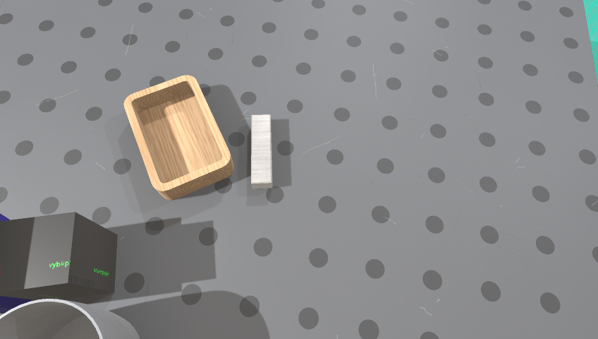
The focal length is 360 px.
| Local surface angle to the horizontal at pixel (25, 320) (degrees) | 88 |
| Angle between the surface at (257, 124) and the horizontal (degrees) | 0 |
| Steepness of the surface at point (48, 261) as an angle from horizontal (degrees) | 0 |
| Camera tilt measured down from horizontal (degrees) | 66 |
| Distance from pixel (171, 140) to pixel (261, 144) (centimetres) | 7.6 |
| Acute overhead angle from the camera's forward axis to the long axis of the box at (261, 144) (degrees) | 6 |
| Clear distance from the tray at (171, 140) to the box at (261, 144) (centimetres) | 1.5 |
